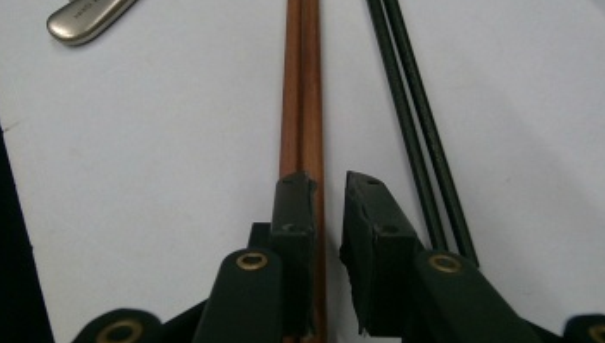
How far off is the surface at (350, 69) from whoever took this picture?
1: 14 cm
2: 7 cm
1: 14 cm
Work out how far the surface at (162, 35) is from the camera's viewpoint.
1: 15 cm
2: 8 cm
1: 15 cm
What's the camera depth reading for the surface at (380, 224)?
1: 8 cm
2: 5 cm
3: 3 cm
1: 8 cm
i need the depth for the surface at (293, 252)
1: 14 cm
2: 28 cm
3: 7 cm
3: 7 cm
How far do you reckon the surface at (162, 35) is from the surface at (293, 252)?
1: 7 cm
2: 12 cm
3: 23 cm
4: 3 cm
2: 12 cm
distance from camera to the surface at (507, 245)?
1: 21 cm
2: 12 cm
2: 12 cm
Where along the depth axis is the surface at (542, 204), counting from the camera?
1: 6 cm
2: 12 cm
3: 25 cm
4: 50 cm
2: 12 cm
